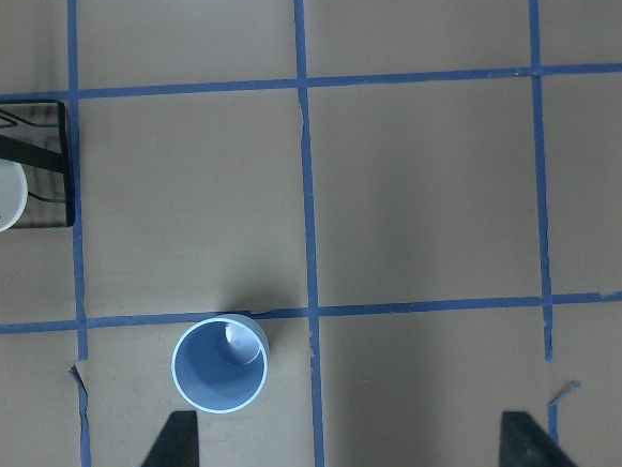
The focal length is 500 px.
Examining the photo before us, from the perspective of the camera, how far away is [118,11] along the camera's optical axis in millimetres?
523

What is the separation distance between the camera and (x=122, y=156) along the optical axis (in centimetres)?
51.7

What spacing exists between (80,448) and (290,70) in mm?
448

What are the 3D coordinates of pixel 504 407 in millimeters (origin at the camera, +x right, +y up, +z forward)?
(199, -179, 507)

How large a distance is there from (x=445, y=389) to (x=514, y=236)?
17.3 centimetres

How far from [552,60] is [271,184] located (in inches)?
12.59

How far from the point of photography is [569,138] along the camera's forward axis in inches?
20.40

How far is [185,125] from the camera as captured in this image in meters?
0.518

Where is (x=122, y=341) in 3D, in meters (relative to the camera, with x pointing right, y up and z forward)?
(-0.195, -0.111, 0.510)

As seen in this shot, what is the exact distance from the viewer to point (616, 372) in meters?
0.509

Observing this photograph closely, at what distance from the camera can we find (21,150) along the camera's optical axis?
17.05 inches

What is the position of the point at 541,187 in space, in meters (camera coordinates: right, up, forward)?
(0.238, 0.047, 0.516)

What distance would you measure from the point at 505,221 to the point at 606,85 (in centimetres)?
17.7

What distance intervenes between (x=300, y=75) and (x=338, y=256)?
0.192 meters

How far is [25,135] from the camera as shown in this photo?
0.507m

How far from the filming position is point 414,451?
0.506 meters

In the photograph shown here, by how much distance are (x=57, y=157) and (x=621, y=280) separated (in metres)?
0.586

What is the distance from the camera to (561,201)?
516 mm
